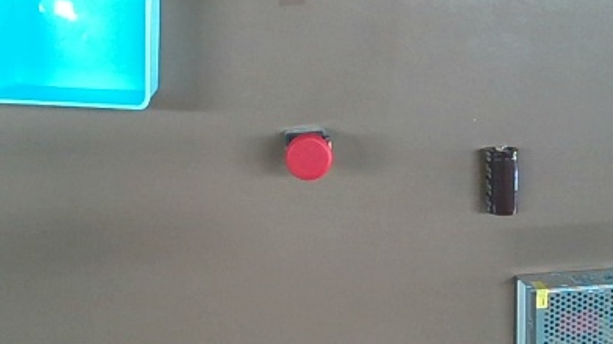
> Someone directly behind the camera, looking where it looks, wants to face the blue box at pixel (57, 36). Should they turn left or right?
left
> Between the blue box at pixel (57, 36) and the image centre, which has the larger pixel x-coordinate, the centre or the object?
the centre
